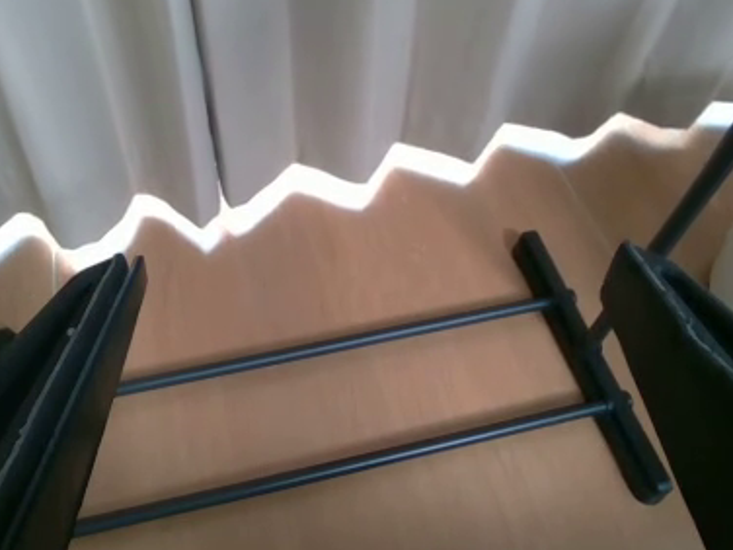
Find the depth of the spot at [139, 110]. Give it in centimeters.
Roughly 80.7 centimeters from the viewpoint.
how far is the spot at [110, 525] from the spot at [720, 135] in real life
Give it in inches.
Just about 45.4 inches.
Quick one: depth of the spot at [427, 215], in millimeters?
It's 1026 millimeters away.
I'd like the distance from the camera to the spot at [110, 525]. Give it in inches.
Maybe 27.2 inches.
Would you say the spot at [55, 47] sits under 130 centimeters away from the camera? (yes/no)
yes
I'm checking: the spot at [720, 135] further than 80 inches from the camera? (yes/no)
no
